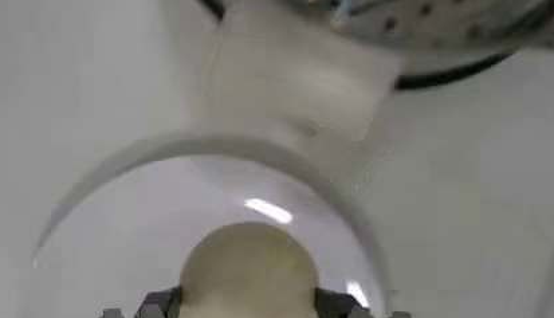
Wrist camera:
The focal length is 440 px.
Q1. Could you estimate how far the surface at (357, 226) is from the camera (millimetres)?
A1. About 421 millimeters.

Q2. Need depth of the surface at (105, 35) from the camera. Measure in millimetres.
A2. About 380 millimeters.

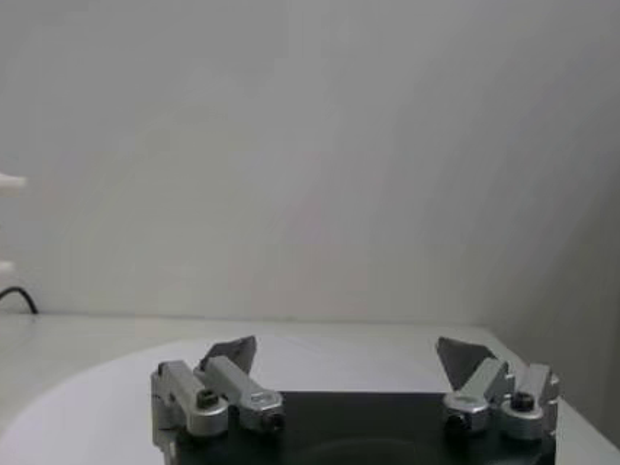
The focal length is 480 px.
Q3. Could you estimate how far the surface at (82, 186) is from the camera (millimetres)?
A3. About 652 millimeters.

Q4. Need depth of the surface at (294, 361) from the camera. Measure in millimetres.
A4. About 497 millimeters.

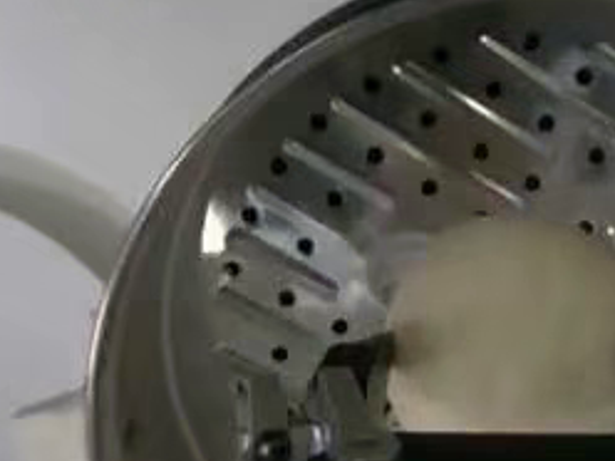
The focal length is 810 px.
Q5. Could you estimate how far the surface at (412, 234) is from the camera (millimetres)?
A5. About 322 millimeters.

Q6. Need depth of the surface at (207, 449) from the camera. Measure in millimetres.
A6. About 320 millimeters.

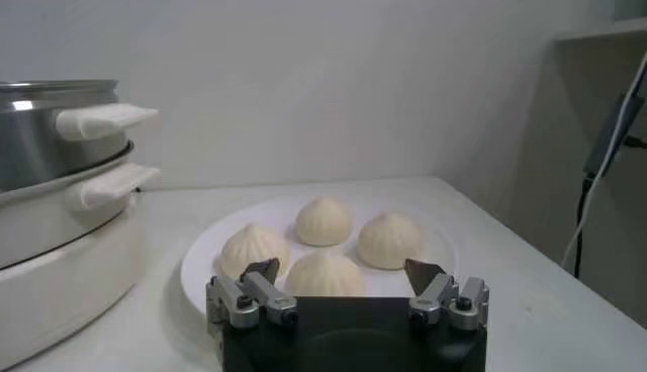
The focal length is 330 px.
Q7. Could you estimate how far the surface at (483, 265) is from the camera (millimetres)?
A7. About 392 millimeters.

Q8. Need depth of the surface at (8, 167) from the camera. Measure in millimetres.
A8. About 235 millimeters.

